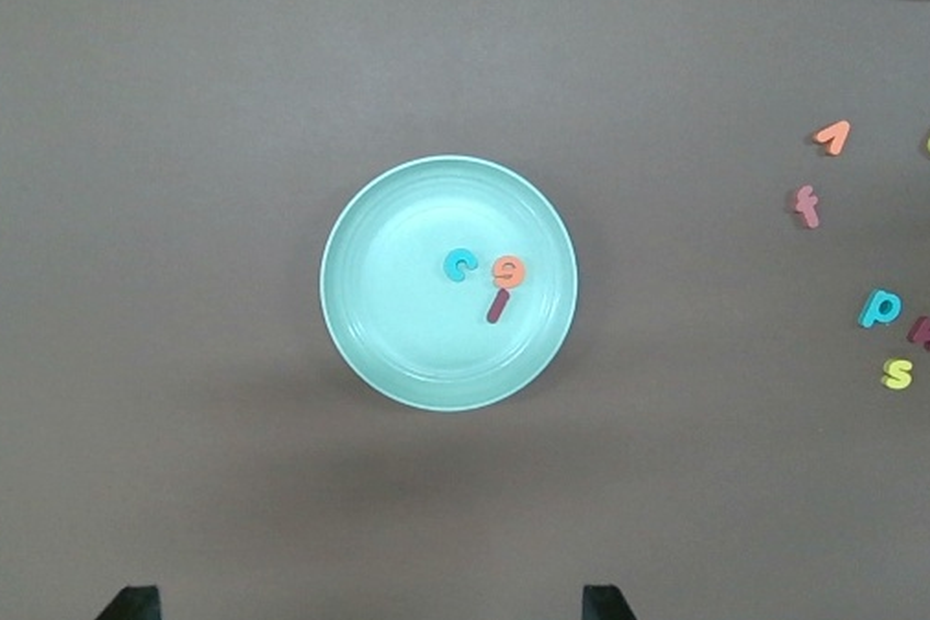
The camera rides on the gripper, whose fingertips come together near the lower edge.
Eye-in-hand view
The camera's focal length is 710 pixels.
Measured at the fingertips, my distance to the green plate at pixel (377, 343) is 40.9cm.
